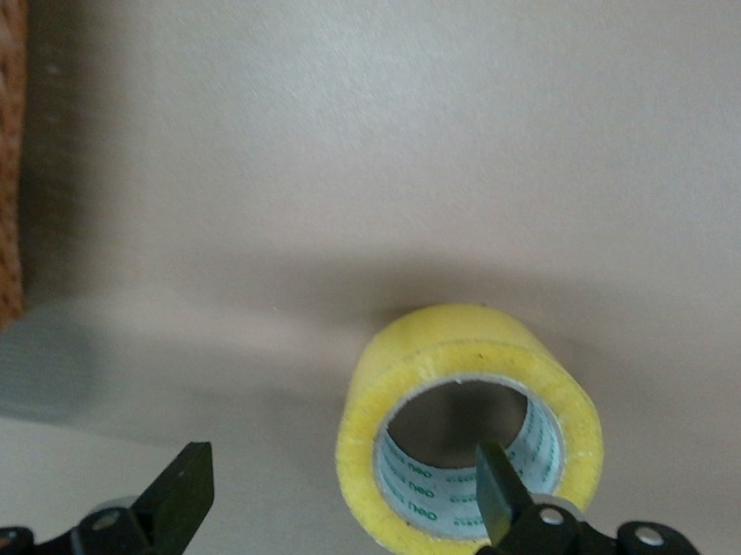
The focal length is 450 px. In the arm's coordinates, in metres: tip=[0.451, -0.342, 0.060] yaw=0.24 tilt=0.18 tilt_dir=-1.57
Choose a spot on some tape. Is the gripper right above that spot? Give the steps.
Tape: at (412, 503)
Going straight down, the gripper lands at: (350, 426)
Offset right in the image ≈ 0.026 m
Offset up in the image ≈ -0.049 m
Image right, in the arm's axes = (cos(yaw), sin(yaw)) = (cos(0.24), sin(0.24)) = (0.971, 0.238)
Image up, in the arm's axes = (-sin(yaw), cos(yaw)) = (-0.238, 0.971)
Move = offset right × image right + offset up × image up = 0.026 × (0.971, 0.238) + (-0.049) × (-0.238, 0.971) = (0.037, -0.041) m
Goal = tip + move = (0.451, -0.342) + (0.037, -0.041) = (0.488, -0.383) m
Length of the move = √(0.037² + (-0.041)²) = 0.055 m
Lined up (within 0.02 m)? 0.055 ≥ 0.02, so no
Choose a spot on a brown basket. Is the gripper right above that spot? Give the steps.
Brown basket: at (8, 239)
Going straight down, the gripper lands at: (350, 426)
Offset right in the image ≈ -0.140 m
Offset up in the image ≈ 0.075 m
Image right, in the arm's axes = (cos(yaw), sin(yaw)) = (cos(0.24), sin(0.24)) = (0.971, 0.238)
Image up, in the arm's axes = (-sin(yaw), cos(yaw)) = (-0.238, 0.971)
Move = offset right × image right + offset up × image up = -0.140 × (0.971, 0.238) + 0.075 × (-0.238, 0.971) = (-0.154, 0.040) m
Goal = tip + move = (0.451, -0.342) + (-0.154, 0.040) = (0.297, -0.302) m
Length of the move = √((-0.154)² + 0.040²) = 0.159 m
Lined up (within 0.02 m)? 0.159 ≥ 0.02, so no
